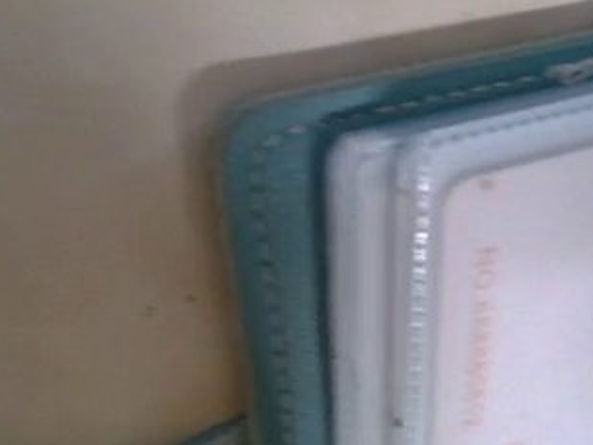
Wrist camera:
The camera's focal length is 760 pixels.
At which pixel can you see the holder, and how far away, in mm? Answer 'missing' if you can't see it.

(275, 281), 82 millimeters

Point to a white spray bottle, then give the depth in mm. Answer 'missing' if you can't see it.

missing

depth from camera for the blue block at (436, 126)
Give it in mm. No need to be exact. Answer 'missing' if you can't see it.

missing

